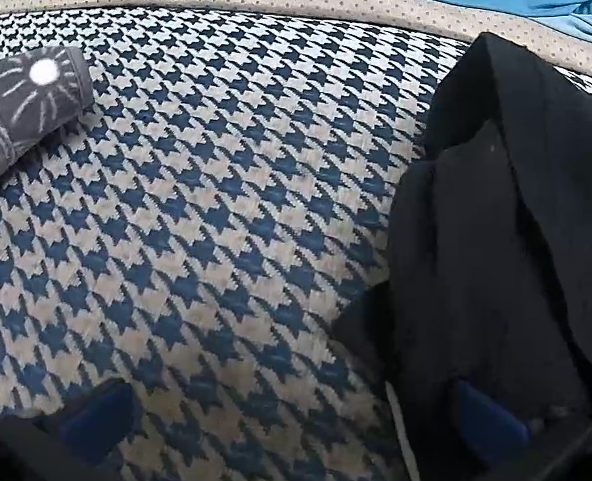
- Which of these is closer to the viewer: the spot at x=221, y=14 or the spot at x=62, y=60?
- Between the spot at x=62, y=60 and the spot at x=221, y=14, the nearer to the camera turns out to be the spot at x=62, y=60.
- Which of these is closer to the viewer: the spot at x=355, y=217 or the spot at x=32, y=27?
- Between the spot at x=32, y=27 and the spot at x=355, y=217, the nearer to the camera turns out to be the spot at x=355, y=217.
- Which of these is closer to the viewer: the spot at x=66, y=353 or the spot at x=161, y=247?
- Between the spot at x=161, y=247 and the spot at x=66, y=353, the nearer to the camera turns out to be the spot at x=66, y=353.
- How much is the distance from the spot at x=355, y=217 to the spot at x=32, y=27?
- The spot at x=355, y=217 and the spot at x=32, y=27 are 373 mm apart.
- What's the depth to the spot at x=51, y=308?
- The spot at x=51, y=308 sits 211 mm from the camera.
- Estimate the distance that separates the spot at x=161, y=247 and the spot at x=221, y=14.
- Straight-line distance, the spot at x=161, y=247 to the spot at x=221, y=14: 257 mm.
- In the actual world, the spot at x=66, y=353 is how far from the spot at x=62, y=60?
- The real-world distance between the spot at x=66, y=353 and the spot at x=62, y=60 is approximately 157 mm.
